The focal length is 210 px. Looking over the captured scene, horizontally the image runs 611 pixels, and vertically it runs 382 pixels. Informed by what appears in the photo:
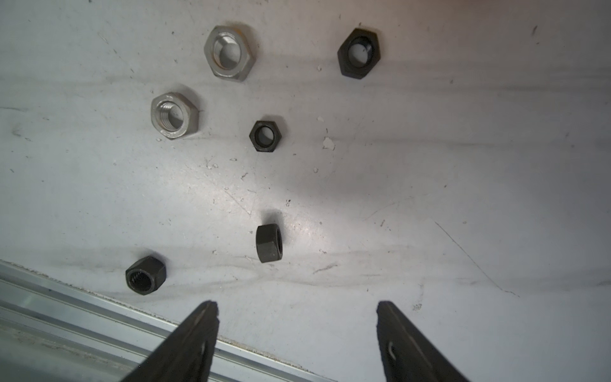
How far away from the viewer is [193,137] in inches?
5.64

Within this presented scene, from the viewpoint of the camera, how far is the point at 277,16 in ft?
0.404

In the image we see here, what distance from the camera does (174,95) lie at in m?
0.124

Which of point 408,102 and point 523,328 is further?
point 523,328

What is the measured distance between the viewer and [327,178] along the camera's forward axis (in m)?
0.149

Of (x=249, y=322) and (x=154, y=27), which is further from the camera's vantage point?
(x=249, y=322)

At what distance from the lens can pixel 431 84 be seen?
13.1cm

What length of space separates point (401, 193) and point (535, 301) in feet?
0.480

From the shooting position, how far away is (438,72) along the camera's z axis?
12.9 cm

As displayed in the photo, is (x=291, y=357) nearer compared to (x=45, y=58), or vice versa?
(x=45, y=58)

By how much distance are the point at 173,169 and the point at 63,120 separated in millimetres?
76

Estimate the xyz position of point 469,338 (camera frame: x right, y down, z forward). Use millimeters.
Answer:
(149, 119, 184)

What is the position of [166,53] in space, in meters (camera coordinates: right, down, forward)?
(-0.080, -0.078, 0.130)

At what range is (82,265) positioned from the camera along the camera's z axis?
0.569ft

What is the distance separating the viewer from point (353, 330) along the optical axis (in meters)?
0.185

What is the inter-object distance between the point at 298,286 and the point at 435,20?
7.44 inches

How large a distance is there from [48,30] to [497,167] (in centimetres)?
29.5
